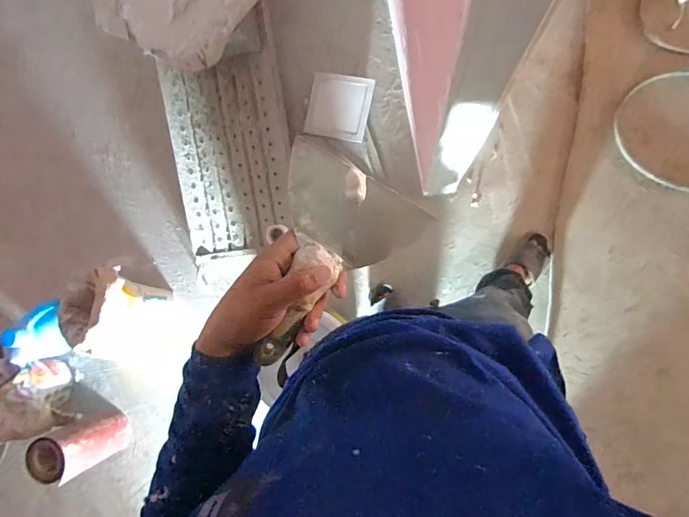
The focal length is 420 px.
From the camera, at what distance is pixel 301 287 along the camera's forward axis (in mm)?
345

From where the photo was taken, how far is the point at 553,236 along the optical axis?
4.593 feet

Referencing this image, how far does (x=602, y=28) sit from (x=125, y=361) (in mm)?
2021

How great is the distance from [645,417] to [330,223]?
5.083ft

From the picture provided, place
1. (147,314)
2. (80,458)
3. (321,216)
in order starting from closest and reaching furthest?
(321,216) < (80,458) < (147,314)

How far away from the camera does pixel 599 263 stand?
136.3 centimetres

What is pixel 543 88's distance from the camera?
140.7 centimetres

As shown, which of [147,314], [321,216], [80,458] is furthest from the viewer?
[147,314]

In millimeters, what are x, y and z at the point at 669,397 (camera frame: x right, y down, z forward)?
(1024, 441, 1368)

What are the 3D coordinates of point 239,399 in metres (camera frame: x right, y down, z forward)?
(-0.103, 0.136, 0.397)

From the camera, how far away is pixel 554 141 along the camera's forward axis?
4.552ft

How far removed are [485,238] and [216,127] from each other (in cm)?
98.7

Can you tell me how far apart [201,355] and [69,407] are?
5.087 ft

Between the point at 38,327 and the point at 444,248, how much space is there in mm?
1388

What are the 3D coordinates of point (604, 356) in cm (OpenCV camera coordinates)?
(81.7, 30.9, 135.3)

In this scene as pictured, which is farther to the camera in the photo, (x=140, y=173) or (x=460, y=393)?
(x=140, y=173)

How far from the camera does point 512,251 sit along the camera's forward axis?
141.5 centimetres

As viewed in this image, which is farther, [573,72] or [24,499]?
[24,499]

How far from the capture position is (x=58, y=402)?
4.885 ft

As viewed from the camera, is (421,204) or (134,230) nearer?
(421,204)

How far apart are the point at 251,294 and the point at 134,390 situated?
1.560 metres

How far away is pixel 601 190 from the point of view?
1366 mm

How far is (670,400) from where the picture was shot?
4.489ft
